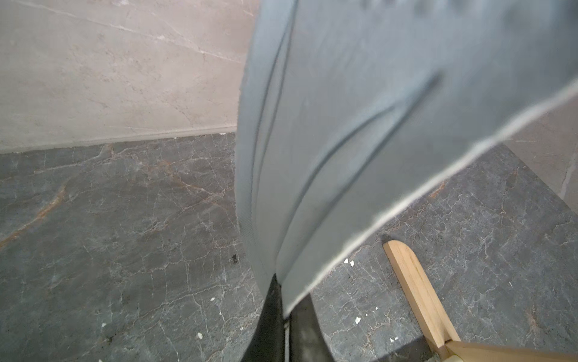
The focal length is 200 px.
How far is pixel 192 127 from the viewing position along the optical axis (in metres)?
0.299

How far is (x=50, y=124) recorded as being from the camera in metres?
0.242

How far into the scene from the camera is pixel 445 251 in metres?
0.272

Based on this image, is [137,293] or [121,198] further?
[121,198]

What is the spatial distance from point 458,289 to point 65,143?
0.514 meters

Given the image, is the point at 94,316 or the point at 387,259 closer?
the point at 94,316

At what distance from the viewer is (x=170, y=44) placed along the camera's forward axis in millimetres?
224

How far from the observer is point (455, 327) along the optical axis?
22.4cm

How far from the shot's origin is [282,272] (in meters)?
0.067

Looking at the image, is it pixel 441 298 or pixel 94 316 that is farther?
pixel 441 298

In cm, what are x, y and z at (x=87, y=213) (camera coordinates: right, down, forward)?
(-21.3, 4.0, 21.4)

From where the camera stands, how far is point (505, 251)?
0.955 ft

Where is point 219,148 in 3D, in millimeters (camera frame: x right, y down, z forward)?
(-99, -33, 290)

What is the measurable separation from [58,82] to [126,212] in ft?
0.482

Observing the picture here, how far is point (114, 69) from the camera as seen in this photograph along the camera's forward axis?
0.732ft

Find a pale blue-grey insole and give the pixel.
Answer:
(360,125)

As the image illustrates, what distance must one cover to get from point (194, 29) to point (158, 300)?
0.855 ft

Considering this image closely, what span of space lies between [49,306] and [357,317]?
0.279 m
